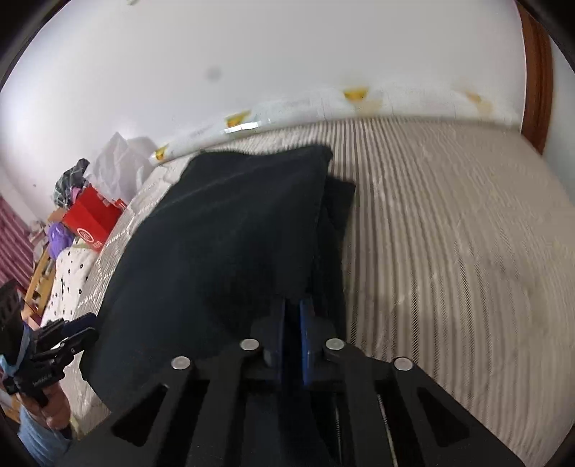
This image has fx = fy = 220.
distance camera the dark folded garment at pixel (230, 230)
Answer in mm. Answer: 167 millimeters
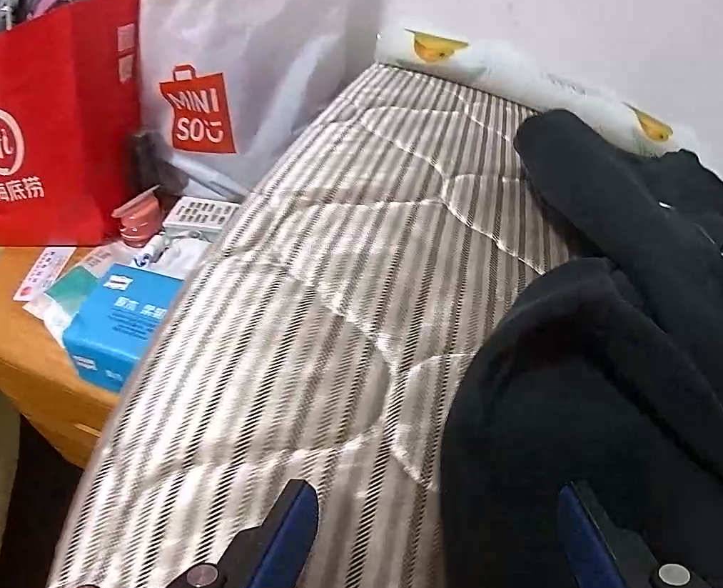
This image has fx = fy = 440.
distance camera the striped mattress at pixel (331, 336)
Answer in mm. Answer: 173 millimeters
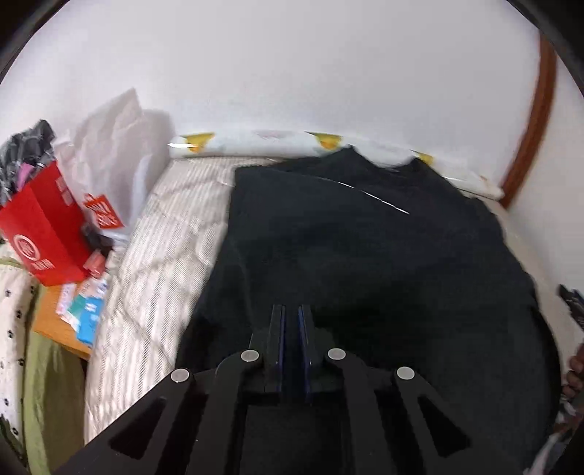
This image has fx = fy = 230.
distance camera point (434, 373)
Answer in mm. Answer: 152 millimeters
